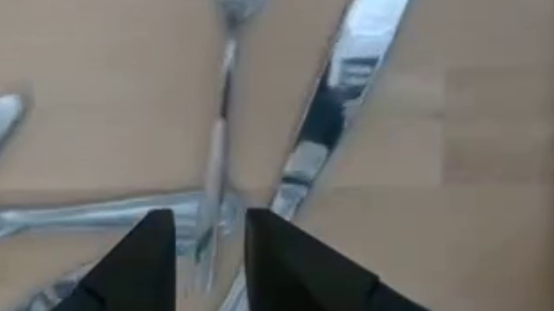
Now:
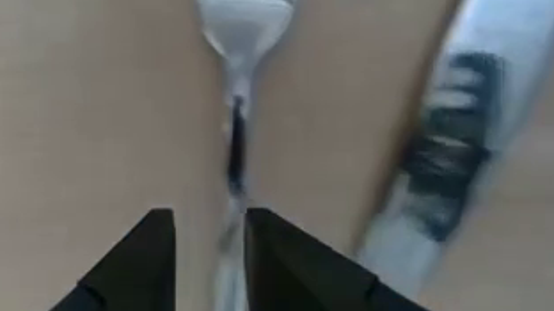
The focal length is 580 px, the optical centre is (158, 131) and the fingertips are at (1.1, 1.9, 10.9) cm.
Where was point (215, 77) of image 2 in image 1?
[218, 31]
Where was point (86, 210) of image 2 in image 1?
[139, 106]
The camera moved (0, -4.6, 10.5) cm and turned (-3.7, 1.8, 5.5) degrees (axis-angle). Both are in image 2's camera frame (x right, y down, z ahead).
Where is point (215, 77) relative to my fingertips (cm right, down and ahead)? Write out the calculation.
In image 1: (218, 31)
Lens distortion: small
Corrected for the turn = (218, 31) rotated by (3.7, -1.8, -5.5) degrees = (189, -12)
Disparity in y = -12 - 77 = -89 px
Pixels from centre = -12 - 131 = -143 px
Depth = (focal length * move down - pixels from centre * move ahead) / disparity = (580 * (-4.6) - (-143) * 10.5) / (-89) = (-2668 - (-1501.5)) / (-89) = -1166.5 / (-89) = 13.1 cm
Right of the camera = (x - centre x) * depth / focal length = (215 - 158) * 13.1 / 580 = 1.3 cm
Down from the camera = (y - centre y) * depth / focal length = (77 - 131) * 13.1 / 580 = -1.2 cm
Offset = (right, down, depth) - fingertips = (1.3, -1.2, 13.1) - (1.1, 1.9, 10.9) = (0.2, -3.1, 2.2) cm
Between the fingers? no
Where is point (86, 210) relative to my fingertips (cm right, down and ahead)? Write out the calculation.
In image 1: (139, 106)
Lens distortion: small
Corrected for the turn = (139, 106) rotated by (3.7, -1.8, -5.5) degrees = (116, 71)
Disparity in y = 71 - 210 = -139 px
Pixels from centre = 71 - 131 = -60 px
Depth = (focal length * move down - pixels from centre * move ahead) / disparity = (580 * (-4.6) - (-60) * 10.5) / (-139) = (-2668 - (-630)) / (-139) = -2038 / (-139) = 14.7 cm
Right of the camera = (x - centre x) * depth / focal length = (86 - 158) * 14.7 / 580 = -1.8 cm
Down from the camera = (y - centre y) * depth / focal length = (210 - 131) * 14.7 / 580 = 2.0 cm
Offset = (right, down, depth) - fingertips = (-1.8, 2.0, 14.7) - (1.1, 1.9, 10.9) = (-2.9, 0.1, 3.8) cm
Between the fingers? no
